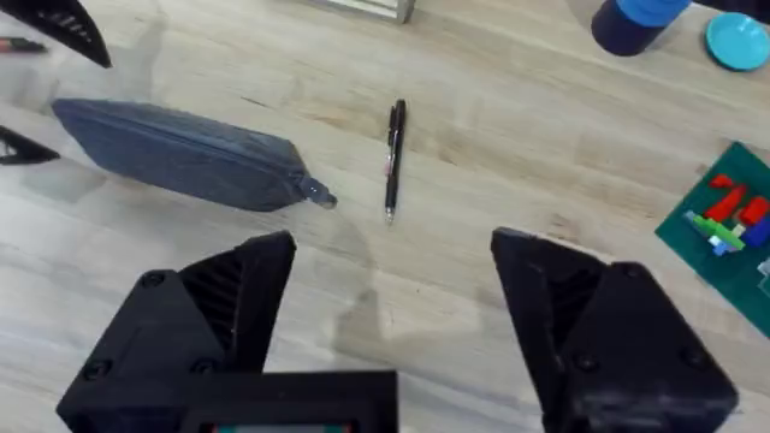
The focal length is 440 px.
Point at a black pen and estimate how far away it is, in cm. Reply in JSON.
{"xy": [400, 110], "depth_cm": 49.0}
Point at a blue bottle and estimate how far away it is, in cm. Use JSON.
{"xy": [629, 22], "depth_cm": 48.9}
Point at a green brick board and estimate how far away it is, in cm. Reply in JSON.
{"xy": [728, 271], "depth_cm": 46.6}
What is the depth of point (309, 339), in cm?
43.2
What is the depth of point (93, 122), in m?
0.385
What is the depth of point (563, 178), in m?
0.490
